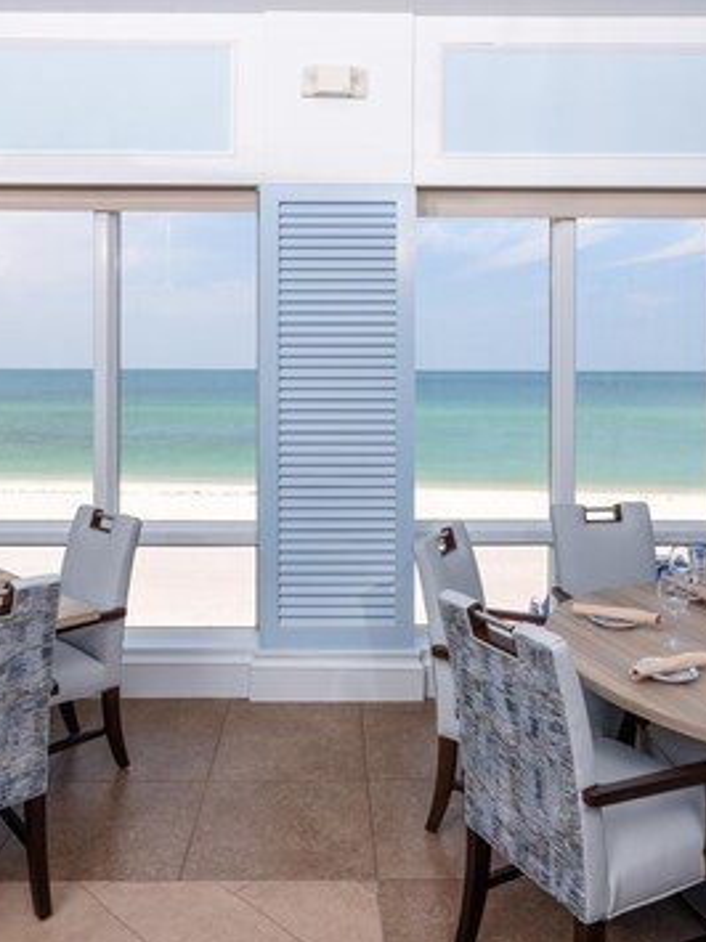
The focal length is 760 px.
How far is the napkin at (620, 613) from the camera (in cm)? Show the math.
Opposite edges: (569, 607), (659, 619)
Physical span ≈ 27.3 cm
Span in the image = √((659 - 569)² + (619 - 607)²) = 91 px
Depth = focal length × physical span / span in the image = 760 × 27.3 / 91 = 228.0 cm
